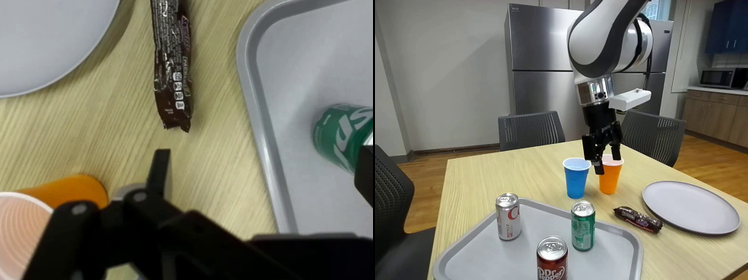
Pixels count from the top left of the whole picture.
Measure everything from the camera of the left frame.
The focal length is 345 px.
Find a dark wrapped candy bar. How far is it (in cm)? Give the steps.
Position in the image: (172, 57)
Edges: (154, 56), (191, 54)
Size in pixels = sqrt((191 - 154)**2 + (56 - 54)**2) = 37 px
True size ~ 3.2 cm
Distance from the camera = focal length * true size / size in pixels = 345 * 3.2 / 37 = 29.8 cm
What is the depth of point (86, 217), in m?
0.104
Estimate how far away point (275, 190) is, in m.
0.331
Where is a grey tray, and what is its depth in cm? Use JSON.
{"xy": [319, 51], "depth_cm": 32.7}
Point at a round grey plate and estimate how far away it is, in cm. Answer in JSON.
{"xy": [4, 22], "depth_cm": 33.3}
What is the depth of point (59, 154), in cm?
34.3
